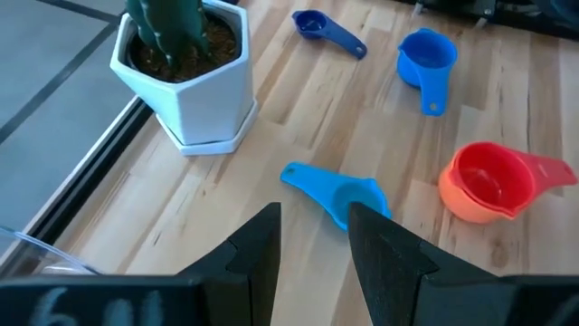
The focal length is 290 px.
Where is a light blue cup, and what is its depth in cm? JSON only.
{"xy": [429, 53], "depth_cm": 42.7}
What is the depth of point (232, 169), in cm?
37.6
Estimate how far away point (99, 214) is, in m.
0.348
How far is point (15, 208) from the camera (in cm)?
125.9
